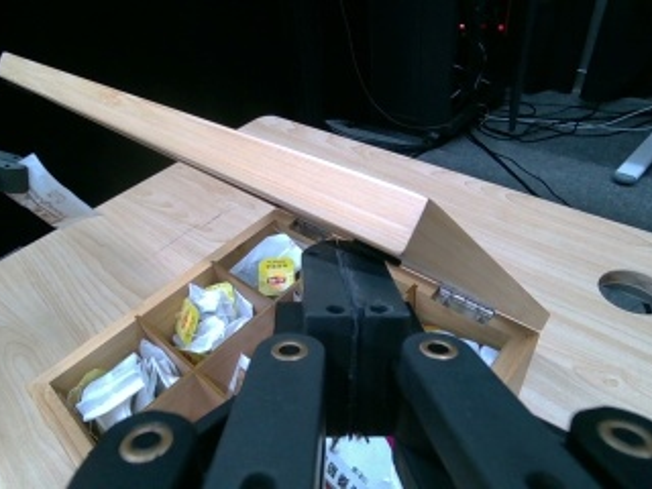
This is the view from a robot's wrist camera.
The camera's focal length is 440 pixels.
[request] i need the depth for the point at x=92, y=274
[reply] 46.1 centimetres
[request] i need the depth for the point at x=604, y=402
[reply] 31.0 centimetres
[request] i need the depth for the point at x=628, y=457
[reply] 5.2 centimetres
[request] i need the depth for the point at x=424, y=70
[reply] 157.8 centimetres
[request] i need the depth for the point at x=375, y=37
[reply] 156.3 centimetres
